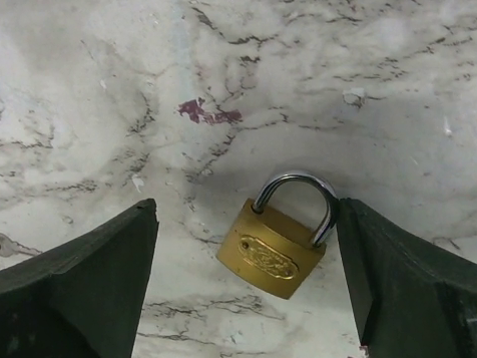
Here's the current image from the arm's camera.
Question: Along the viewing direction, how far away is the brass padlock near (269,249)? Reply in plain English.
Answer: It's about 151 millimetres away.

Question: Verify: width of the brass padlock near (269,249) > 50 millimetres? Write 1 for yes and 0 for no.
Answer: 0

